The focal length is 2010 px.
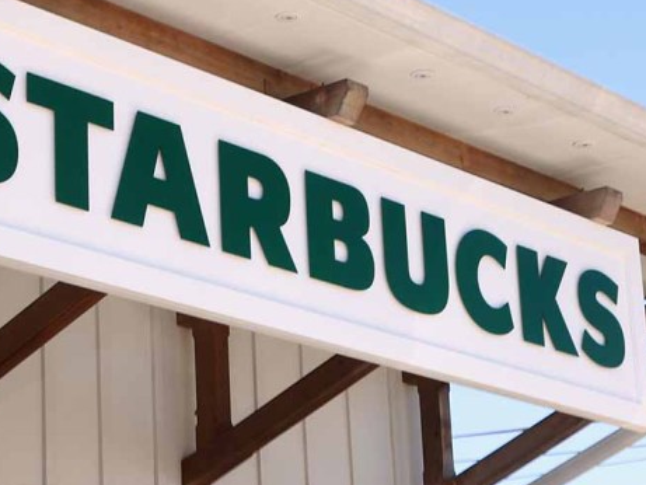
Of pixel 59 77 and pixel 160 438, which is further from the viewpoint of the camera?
pixel 160 438

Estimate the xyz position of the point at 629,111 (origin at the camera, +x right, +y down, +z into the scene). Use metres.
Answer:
(1.21, -0.52, 7.93)

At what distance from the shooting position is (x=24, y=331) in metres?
7.86

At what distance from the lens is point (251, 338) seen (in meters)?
10.1

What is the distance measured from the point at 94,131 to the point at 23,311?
1.89 m

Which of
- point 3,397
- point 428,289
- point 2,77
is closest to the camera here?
point 2,77

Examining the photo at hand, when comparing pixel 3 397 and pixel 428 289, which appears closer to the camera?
pixel 428 289

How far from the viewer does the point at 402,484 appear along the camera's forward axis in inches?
417

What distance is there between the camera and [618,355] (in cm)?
817

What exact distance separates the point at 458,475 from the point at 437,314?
3.33 meters

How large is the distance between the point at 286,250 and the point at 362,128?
108 centimetres

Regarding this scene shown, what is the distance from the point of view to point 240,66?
23.5ft

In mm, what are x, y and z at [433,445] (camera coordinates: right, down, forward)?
(585, 1070, 10634)

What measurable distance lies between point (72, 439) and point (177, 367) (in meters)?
0.88

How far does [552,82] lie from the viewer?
756 centimetres

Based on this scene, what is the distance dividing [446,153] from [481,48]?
902 millimetres

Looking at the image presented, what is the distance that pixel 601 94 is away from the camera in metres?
7.78

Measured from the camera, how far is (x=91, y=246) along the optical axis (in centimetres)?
605

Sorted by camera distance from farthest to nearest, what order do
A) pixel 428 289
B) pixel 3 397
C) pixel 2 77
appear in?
pixel 3 397 > pixel 428 289 > pixel 2 77

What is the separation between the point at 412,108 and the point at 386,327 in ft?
3.50

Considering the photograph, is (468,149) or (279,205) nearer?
(279,205)

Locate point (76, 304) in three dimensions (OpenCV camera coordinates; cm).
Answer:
(-95, 24, 770)

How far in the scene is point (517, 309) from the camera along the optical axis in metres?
7.66
